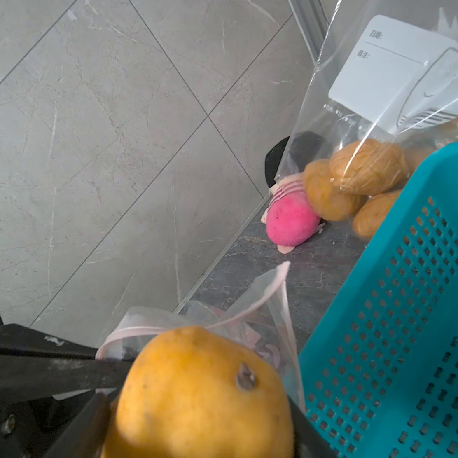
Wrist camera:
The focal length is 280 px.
- If the two vertical halves of the frame changed places, would the potato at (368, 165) be found to the right of the centre line?
- no
- To spot the potato near the end of an edge-to-edge sweep of the photo, should the sweep begin at the right or left edge?
- left
- Which way, right or left, should a helper shove the pink plush, as seen by the camera, so the gap between it and the gripper shrinks?
- left
- To approach the pink plush from its side facing away from the gripper, should you come in from the right or left, in the camera's view?
- right
